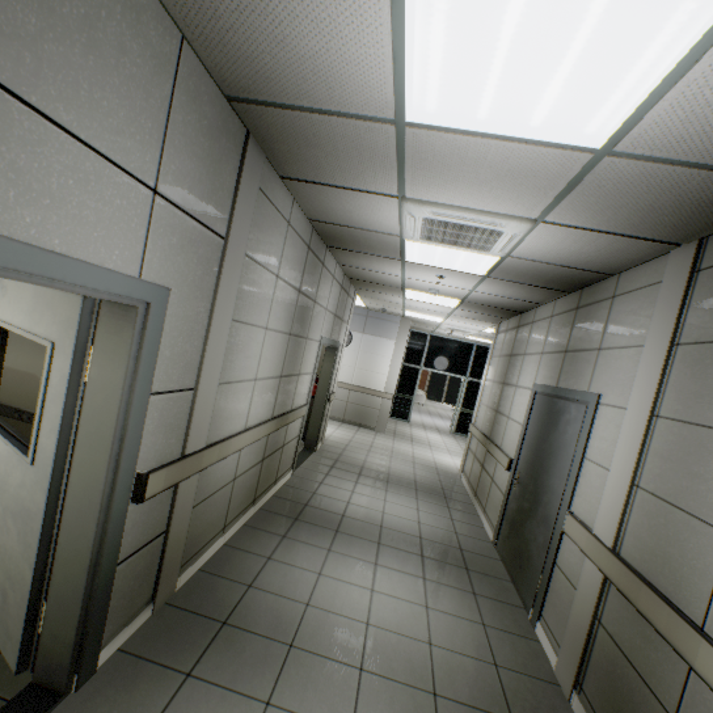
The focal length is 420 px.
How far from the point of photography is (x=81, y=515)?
79.4 inches

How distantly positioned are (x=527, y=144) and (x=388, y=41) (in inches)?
35.8

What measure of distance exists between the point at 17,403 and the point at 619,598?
4.76 m

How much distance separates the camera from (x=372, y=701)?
2491 mm

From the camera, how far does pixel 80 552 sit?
2.01 metres

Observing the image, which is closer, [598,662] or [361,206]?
[598,662]

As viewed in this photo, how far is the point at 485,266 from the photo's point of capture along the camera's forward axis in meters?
4.69

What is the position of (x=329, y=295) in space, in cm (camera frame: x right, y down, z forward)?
(-41, -89, 629)

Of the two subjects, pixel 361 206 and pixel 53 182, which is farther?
pixel 361 206

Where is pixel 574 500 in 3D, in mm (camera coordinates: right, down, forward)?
(1890, 1257, 3676)

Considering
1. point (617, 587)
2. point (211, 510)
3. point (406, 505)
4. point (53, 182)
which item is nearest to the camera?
point (53, 182)

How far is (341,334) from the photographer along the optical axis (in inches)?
322

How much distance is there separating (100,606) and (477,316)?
25.3ft

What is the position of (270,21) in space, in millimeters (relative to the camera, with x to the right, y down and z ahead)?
(-347, -1332, 1733)

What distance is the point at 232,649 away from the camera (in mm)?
2624

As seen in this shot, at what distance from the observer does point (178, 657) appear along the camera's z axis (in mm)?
2456

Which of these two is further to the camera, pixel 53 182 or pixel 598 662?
pixel 598 662

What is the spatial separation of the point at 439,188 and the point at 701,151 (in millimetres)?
1383

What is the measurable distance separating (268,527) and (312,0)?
171 inches

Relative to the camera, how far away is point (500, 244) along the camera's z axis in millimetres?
3666

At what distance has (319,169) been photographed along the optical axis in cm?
307

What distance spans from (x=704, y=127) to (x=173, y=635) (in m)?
3.90

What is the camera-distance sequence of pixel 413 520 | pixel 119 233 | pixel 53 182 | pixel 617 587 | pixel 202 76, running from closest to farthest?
pixel 53 182 → pixel 119 233 → pixel 202 76 → pixel 617 587 → pixel 413 520
